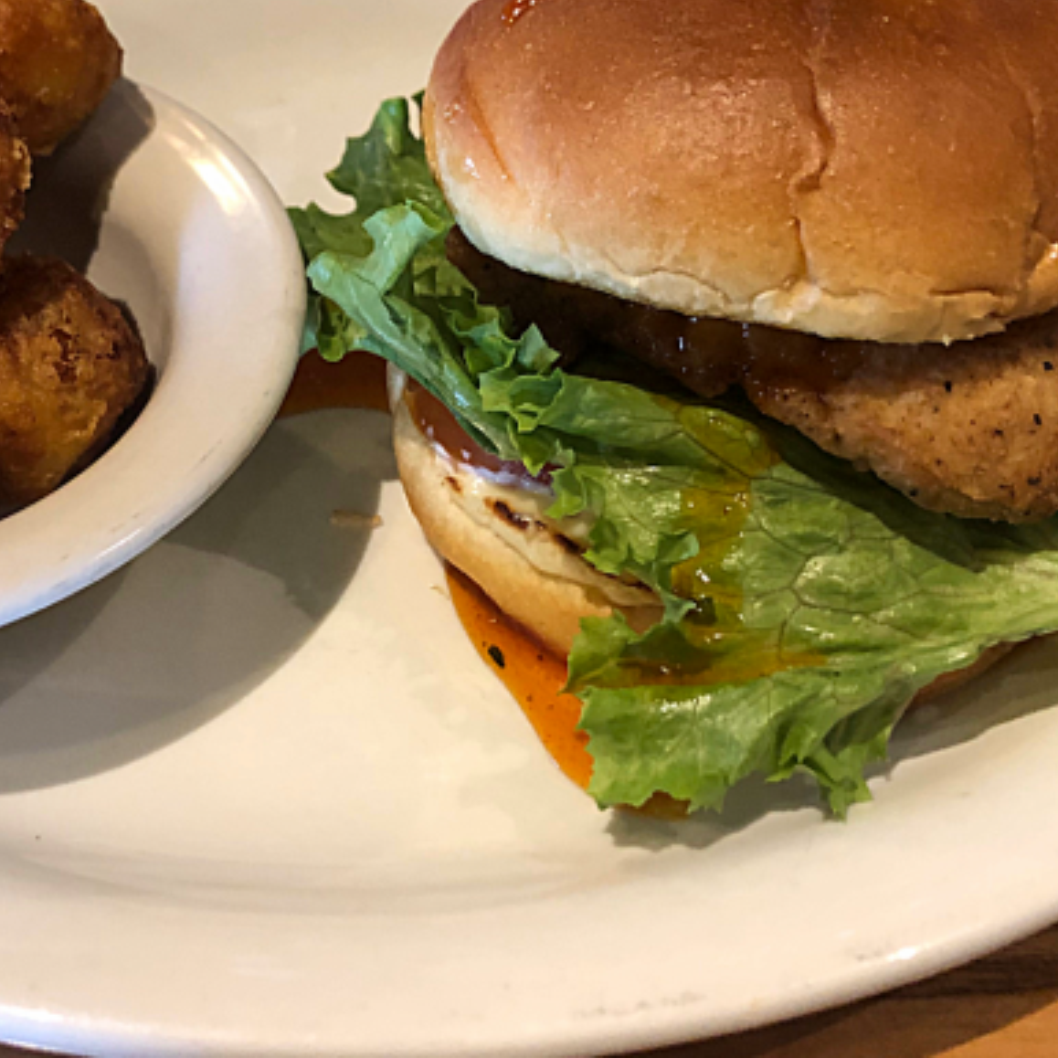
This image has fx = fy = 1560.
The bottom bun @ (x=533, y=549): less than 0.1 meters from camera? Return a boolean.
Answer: false
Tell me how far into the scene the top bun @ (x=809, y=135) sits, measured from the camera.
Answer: 0.203 meters
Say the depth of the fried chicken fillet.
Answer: 0.208 meters
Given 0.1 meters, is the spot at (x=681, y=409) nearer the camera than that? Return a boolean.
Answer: false
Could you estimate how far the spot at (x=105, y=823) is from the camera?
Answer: 0.214 meters
